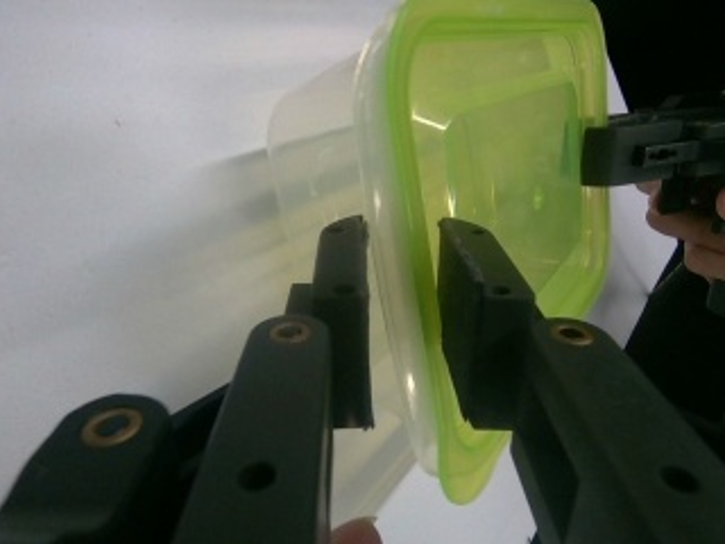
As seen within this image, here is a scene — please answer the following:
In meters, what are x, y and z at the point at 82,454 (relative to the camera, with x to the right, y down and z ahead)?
(-0.031, 0.020, 0.054)

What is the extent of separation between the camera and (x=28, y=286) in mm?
100

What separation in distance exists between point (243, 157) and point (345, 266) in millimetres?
72

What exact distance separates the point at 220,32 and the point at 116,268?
83 millimetres

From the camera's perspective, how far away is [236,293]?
133 mm

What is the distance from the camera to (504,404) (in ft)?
0.28

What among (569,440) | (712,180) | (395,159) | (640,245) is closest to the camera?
(569,440)

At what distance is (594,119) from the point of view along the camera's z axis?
0.20 m

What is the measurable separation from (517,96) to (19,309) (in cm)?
16.1

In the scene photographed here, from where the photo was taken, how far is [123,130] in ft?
0.40

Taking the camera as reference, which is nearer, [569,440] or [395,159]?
[569,440]

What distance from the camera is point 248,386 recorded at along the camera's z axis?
63 millimetres

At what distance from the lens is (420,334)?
0.10m

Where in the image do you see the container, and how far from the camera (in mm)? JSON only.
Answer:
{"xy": [490, 146], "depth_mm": 176}

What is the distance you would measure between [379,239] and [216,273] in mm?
51

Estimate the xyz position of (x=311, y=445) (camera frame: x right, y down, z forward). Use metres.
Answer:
(-0.006, 0.019, 0.054)

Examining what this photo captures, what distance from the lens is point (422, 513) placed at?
0.16 metres

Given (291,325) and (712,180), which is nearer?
(291,325)
